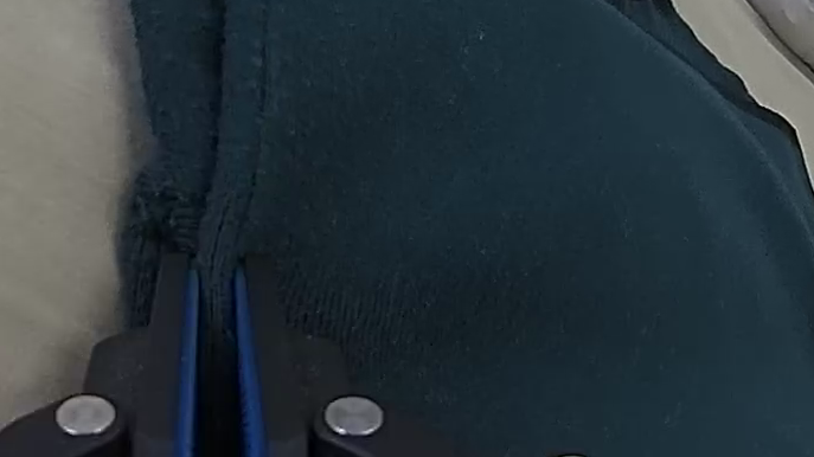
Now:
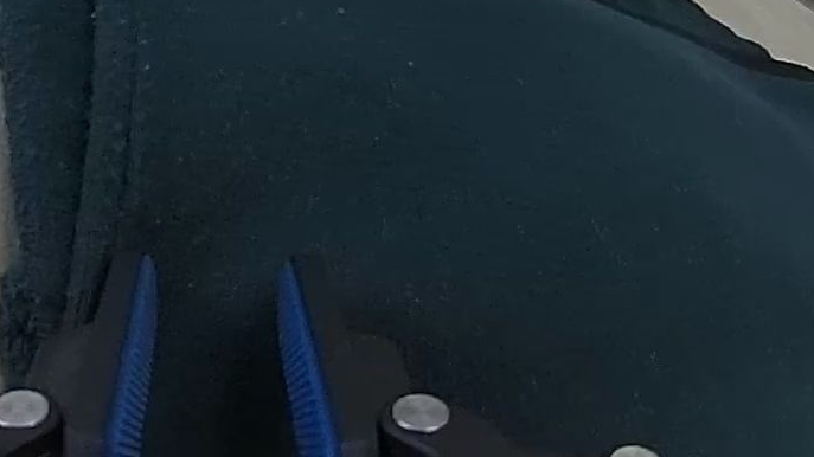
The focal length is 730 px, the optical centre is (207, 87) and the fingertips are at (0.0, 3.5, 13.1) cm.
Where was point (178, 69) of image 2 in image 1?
out of view
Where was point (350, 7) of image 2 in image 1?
out of view
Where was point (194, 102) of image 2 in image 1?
[318, 32]
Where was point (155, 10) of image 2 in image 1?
out of view
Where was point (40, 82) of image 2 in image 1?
out of view
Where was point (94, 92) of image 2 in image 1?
[228, 8]
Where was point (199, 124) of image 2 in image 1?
[322, 54]
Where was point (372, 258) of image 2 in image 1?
[448, 205]
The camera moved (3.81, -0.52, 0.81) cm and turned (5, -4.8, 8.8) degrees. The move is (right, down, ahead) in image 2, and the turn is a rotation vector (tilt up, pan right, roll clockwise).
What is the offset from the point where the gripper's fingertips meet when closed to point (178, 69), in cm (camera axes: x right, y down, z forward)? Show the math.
Match in image 1: out of view, so can't triangulate
Estimated depth ≈ 15.9 cm
Right of the camera = (x - centre x) · depth / focal length = (178 - 207) · 15.9 / 730 = -0.6 cm
Down from the camera = (y - centre y) · depth / focal length = (69 - 87) · 15.9 / 730 = -0.4 cm
From the fingertips = (right, down, depth) - fingertips = (-0.6, -0.4, 15.9) - (0.0, 3.5, 13.1) = (-0.6, -3.9, 2.8) cm
Between the fingers? no
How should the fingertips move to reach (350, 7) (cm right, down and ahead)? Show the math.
Match in image 1: out of view, so can't triangulate
Estimated depth ≈ 19.5 cm
Right of the camera = (x - centre x) · depth / focal length = (350 - 207) · 19.5 / 730 = 3.8 cm
Down from the camera = (y - centre y) · depth / focal length = (7 - 87) · 19.5 / 730 = -2.1 cm
From the fingertips = (right, down, depth) - fingertips = (3.8, -2.1, 19.5) - (0.0, 3.5, 13.1) = (3.8, -5.6, 6.4) cm
Between the fingers? no
